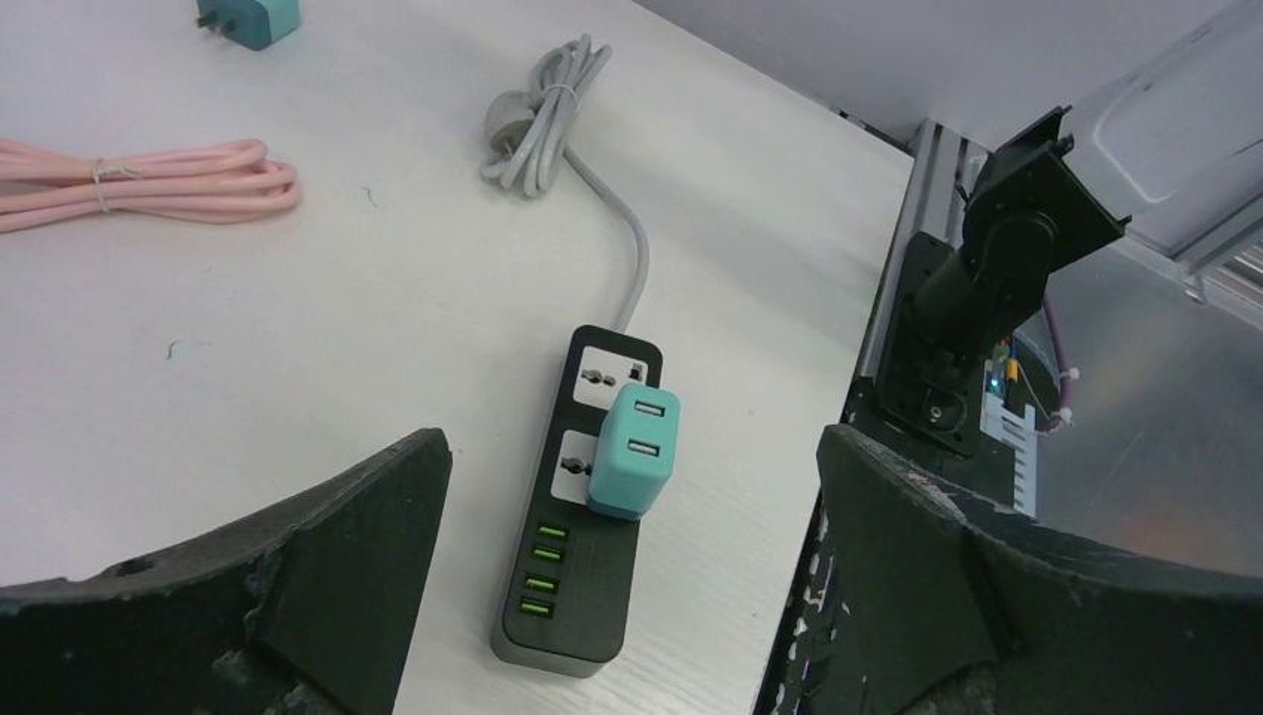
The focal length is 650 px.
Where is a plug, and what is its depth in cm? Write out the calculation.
Position in the image: (633, 462)
Opposite edges: (622, 517), (650, 387)
Size in pixels = sqrt((650 - 622)^2 + (517 - 387)^2) = 133 px
Physical size: about 5.4 cm
Distance from the camera = focal length * physical size / size in pixels = 650 * 5.4 / 133 = 26.4 cm
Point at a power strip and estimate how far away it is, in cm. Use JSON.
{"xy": [559, 629], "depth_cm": 24.4}
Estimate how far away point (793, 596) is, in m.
0.319
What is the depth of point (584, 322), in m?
0.370
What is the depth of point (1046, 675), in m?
0.067
